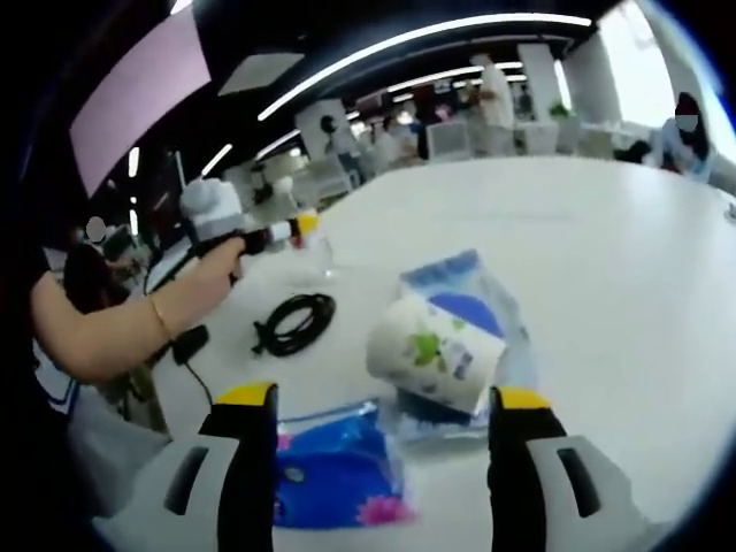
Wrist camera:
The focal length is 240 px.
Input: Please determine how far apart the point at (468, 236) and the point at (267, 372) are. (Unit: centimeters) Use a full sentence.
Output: From the point at (468, 236) to the point at (267, 372) it is 35.4 cm.
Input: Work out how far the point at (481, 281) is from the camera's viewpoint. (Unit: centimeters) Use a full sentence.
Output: The distance between the camera and the point at (481, 281) comes out to 25.5 cm.
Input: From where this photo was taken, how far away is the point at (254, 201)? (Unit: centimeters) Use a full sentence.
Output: From the look of it, the point at (254, 201) is 461.0 cm from the camera.
